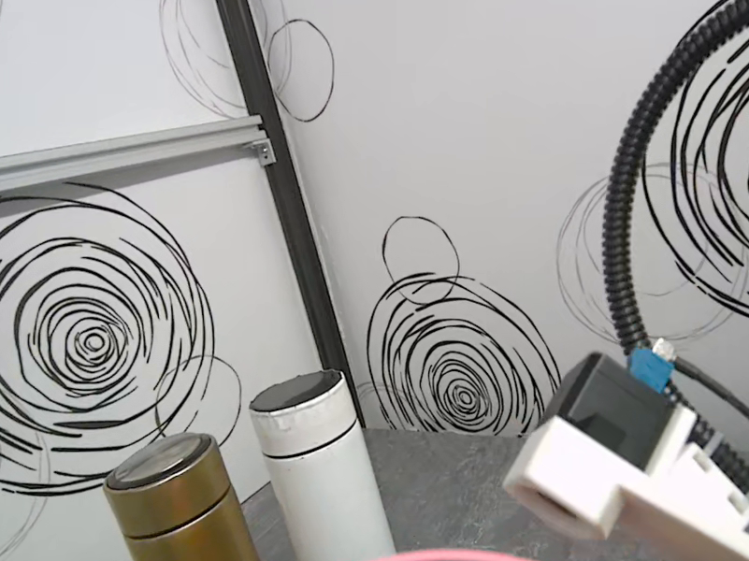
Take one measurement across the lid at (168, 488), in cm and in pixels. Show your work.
Actual size ≈ 5.1 cm
Edge pixels: (149, 445), (185, 523)
Size in pixels = sqrt((185 - 149)^2 + (523 - 445)^2) = 86 px
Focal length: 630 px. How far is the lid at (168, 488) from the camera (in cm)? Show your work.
Depth = focal length * actual size / size in pixels = 630 * 5.1 / 86 = 37.4 cm
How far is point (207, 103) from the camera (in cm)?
81.1
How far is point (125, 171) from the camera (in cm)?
72.2
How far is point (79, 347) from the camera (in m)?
0.68
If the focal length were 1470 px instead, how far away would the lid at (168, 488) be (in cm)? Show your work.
Depth = focal length * actual size / size in pixels = 1470 * 5.1 / 86 = 87.2 cm
